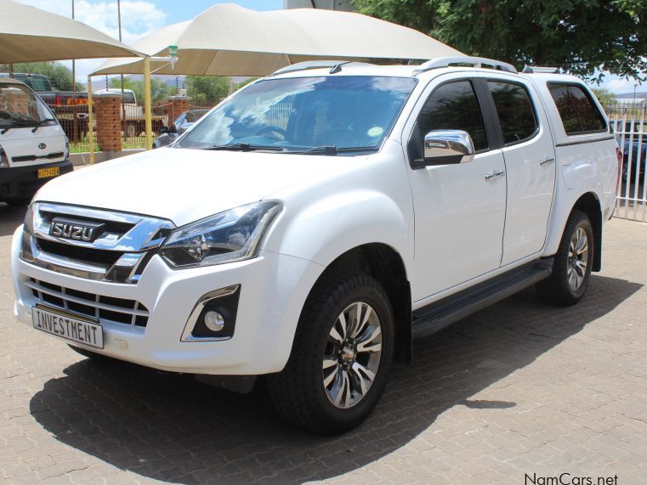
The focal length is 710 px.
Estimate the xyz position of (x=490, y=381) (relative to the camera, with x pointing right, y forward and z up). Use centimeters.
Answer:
(107, 453, -89)

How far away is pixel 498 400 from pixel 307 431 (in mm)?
1285

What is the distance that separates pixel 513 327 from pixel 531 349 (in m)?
0.54

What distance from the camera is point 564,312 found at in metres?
6.12

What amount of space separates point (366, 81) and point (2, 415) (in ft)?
9.65

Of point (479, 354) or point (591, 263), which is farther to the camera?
point (591, 263)

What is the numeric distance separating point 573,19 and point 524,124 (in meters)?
12.0

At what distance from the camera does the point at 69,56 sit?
48.3 feet

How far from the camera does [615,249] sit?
9146mm

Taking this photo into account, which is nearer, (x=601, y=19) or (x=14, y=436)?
(x=14, y=436)

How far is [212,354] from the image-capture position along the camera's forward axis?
3156mm

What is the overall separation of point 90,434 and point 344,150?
207 cm

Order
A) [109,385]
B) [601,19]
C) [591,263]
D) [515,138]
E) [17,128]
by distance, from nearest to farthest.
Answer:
[109,385] < [515,138] < [591,263] < [17,128] < [601,19]

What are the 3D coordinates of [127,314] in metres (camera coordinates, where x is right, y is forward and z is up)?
(-0.90, 3.26, -0.33)

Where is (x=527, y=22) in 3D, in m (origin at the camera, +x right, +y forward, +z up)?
(4.74, 16.42, 5.11)

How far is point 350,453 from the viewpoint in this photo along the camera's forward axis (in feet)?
11.6

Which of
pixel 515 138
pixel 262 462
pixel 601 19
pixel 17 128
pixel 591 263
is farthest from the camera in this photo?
pixel 601 19

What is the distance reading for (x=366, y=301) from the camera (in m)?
3.66

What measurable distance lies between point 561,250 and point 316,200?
3.12 meters

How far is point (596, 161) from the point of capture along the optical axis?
20.4 feet

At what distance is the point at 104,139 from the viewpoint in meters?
21.1

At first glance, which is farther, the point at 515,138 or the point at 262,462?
the point at 515,138

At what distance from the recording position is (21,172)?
10.3 m
